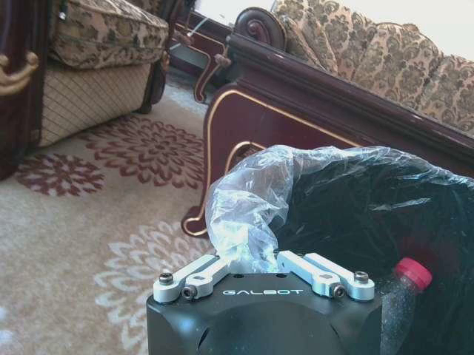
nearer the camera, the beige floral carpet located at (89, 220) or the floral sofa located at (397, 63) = The beige floral carpet.
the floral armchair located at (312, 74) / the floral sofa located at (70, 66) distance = 61.8 cm.
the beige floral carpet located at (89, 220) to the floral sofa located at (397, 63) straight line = 227.6 cm.
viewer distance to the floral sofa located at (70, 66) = 75.2 cm.
